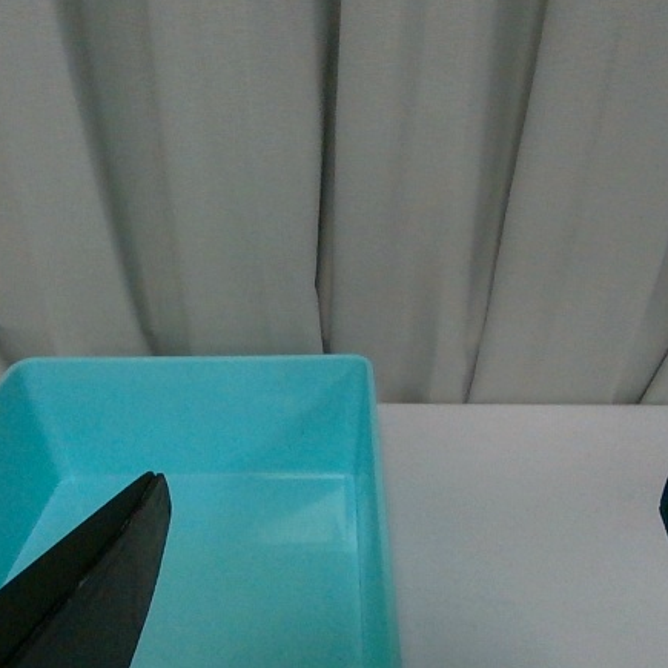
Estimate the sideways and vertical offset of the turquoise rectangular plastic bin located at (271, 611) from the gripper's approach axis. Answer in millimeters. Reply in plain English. Aligning the claw with the turquoise rectangular plastic bin located at (271, 611) in the tool frame takes 56 mm to the left and 245 mm down.
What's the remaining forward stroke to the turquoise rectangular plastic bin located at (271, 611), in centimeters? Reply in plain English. Moving straight along its axis, the tool tip reaches the level of the turquoise rectangular plastic bin located at (271, 611) after 15.7 cm.
